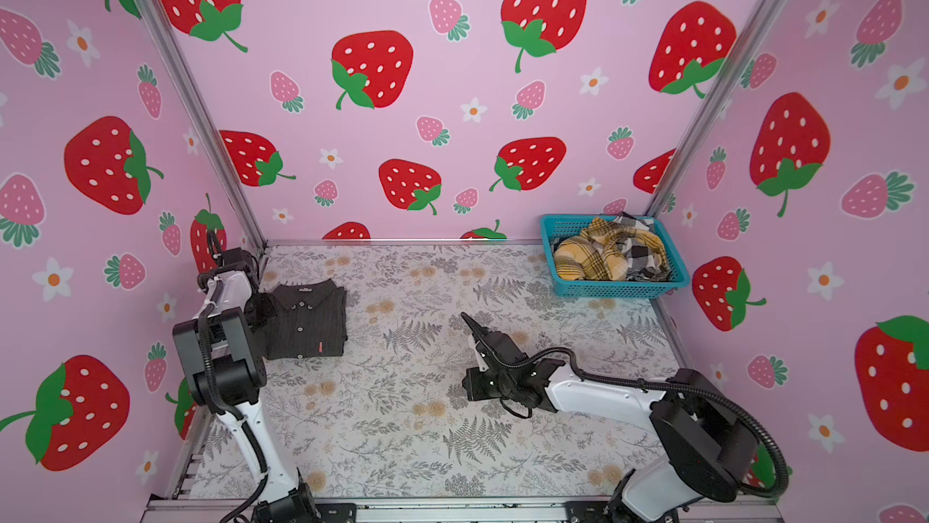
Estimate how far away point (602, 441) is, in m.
0.86
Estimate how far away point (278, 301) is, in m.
1.04
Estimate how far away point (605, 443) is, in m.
0.85
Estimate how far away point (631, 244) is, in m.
1.07
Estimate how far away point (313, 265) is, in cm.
118.2
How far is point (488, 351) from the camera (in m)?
0.69
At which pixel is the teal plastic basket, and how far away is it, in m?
(553, 227), 1.175 m
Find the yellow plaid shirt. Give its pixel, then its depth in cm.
(599, 252), 108.0 cm
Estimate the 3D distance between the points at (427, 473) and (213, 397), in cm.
48.8
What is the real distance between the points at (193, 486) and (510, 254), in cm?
97.2
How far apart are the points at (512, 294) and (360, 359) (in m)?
0.46
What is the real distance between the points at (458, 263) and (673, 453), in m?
0.79
